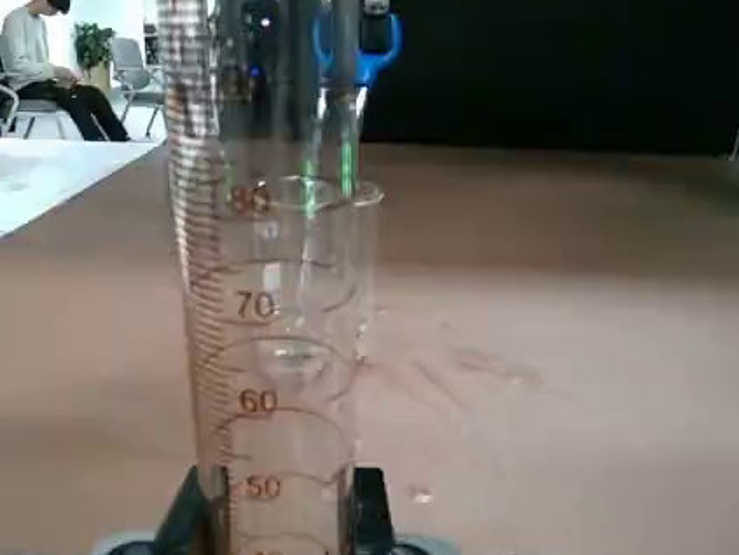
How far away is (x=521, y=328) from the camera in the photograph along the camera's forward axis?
547mm

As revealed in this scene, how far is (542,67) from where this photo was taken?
135.0 centimetres

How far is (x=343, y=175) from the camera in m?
0.095

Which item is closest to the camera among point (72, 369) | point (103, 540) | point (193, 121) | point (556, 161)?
point (193, 121)

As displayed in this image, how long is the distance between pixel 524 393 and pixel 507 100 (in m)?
1.030

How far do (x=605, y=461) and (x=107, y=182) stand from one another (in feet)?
2.676

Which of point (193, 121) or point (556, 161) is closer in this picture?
point (193, 121)

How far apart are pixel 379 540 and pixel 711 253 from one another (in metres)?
0.747

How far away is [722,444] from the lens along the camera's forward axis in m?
0.405

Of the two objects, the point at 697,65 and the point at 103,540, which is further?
the point at 697,65

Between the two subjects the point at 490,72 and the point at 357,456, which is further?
the point at 490,72

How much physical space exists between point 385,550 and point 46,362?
40.8 cm

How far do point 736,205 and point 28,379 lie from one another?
37.62 inches

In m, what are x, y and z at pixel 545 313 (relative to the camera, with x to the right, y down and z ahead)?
(0.147, 0.030, 0.581)

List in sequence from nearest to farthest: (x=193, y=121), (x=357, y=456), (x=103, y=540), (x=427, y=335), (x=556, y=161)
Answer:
(x=193, y=121)
(x=103, y=540)
(x=357, y=456)
(x=427, y=335)
(x=556, y=161)

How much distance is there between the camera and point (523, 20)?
132.1 centimetres

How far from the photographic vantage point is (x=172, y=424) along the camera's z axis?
0.390 metres

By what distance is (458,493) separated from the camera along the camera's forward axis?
348 millimetres

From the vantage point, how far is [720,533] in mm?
332

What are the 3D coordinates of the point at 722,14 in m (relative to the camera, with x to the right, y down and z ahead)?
(0.667, -0.499, 1.325)

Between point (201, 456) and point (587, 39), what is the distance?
1.388 meters

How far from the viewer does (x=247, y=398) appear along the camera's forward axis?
0.104m

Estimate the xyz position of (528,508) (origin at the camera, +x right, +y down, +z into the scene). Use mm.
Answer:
(78, 115, 340)
